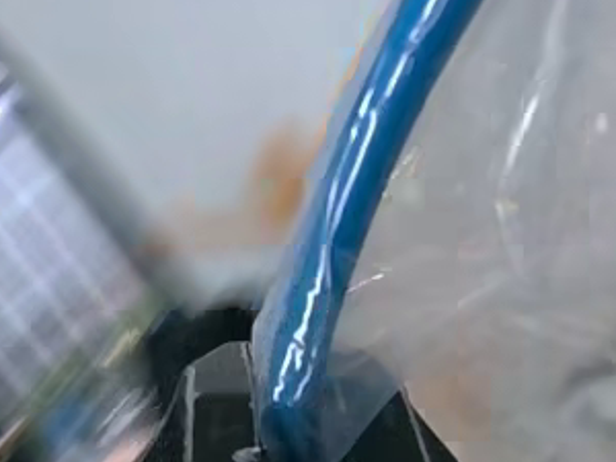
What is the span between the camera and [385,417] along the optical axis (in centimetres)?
7.5

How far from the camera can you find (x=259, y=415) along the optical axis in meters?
0.075

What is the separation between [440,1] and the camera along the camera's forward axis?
0.232 ft

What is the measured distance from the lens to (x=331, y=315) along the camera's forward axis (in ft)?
0.257

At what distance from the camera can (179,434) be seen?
76 mm

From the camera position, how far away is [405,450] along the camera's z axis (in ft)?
0.234

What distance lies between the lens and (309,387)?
0.247 feet
